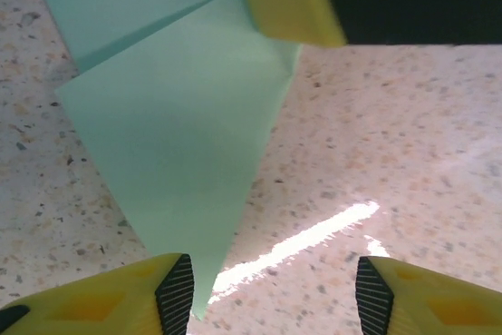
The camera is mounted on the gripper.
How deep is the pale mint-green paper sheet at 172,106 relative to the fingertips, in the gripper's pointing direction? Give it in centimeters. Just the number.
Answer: 5.1
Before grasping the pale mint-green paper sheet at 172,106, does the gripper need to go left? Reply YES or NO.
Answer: YES.
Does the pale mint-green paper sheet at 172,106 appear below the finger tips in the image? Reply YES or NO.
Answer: NO.
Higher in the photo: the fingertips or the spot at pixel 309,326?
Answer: The fingertips.
